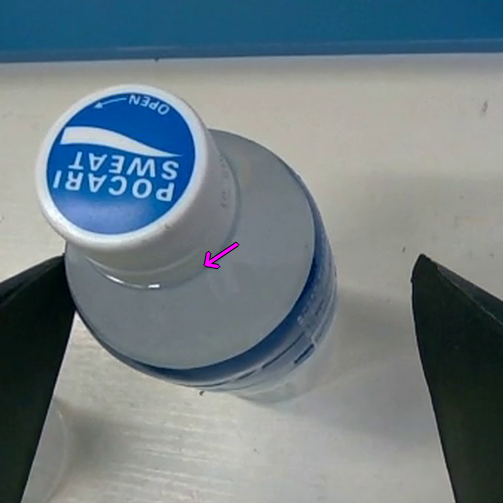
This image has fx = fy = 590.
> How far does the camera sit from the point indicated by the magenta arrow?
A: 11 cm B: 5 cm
A
